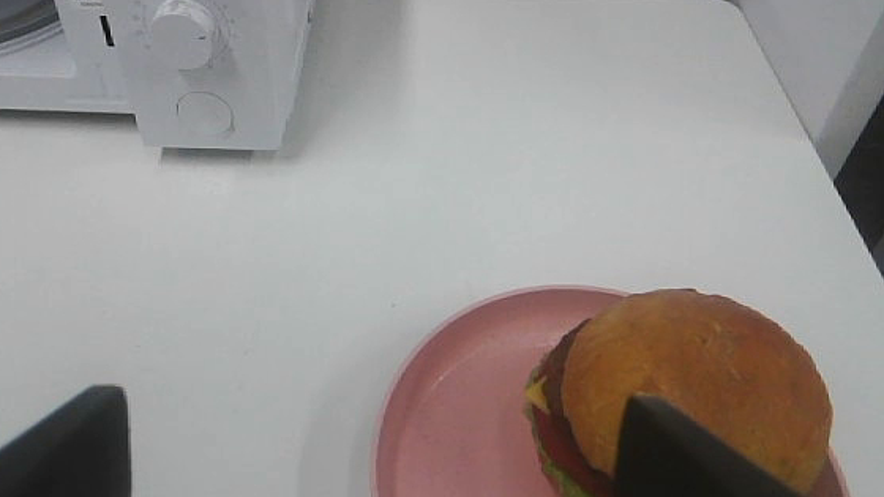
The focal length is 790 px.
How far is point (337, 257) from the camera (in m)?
0.466
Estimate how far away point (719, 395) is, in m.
0.281
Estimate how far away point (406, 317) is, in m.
0.434
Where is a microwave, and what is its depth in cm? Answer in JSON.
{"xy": [157, 8], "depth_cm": 44.4}
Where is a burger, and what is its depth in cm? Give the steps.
Location: (722, 363)
Opposite edges: (533, 430), (818, 374)
Apparent span = √((818 − 533)² + (430 − 374)²) = 290 px
Physical span ≈ 11.4 cm
Depth = focal length × physical span ÷ apparent span = 790 × 11.4 ÷ 290 = 31.1 cm
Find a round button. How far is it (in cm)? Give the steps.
Location: (202, 112)
Opposite edges: (177, 111), (232, 116)
Apparent span = √((232 − 177)² + (116 − 111)²) = 55 px
Physical span ≈ 3.4 cm
Depth = focal length × physical span ÷ apparent span = 790 × 3.4 ÷ 55 = 48.8 cm
